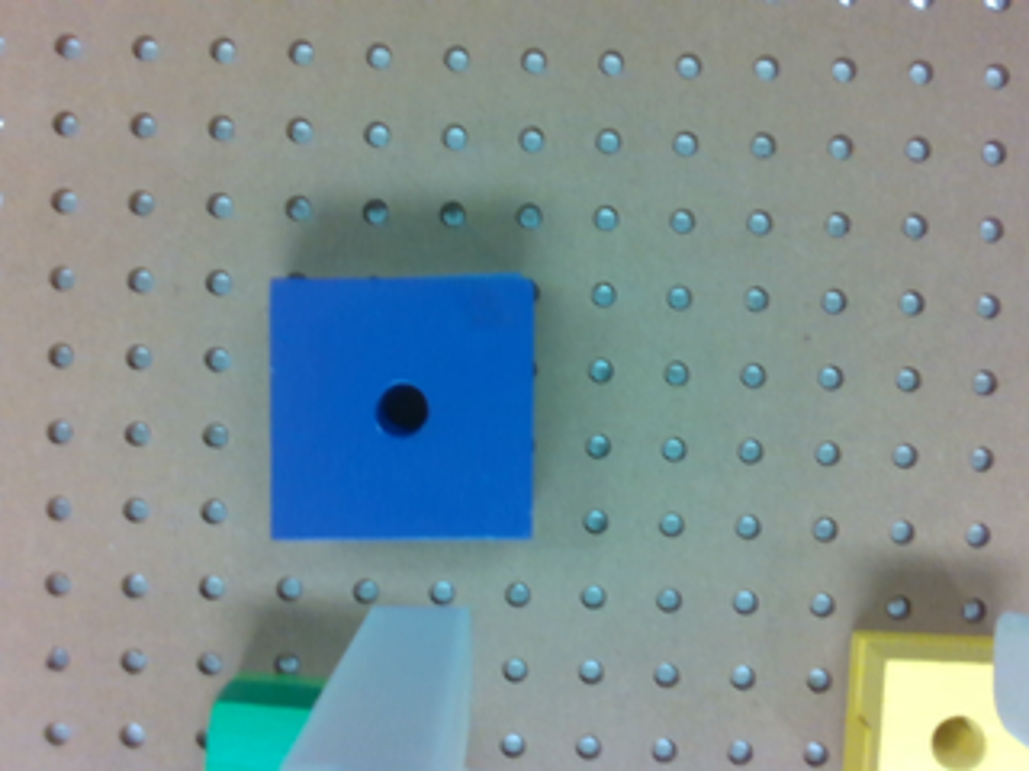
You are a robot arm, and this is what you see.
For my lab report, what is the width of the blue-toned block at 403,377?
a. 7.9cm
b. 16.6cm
a.
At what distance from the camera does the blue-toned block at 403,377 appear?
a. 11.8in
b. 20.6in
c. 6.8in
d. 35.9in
a.
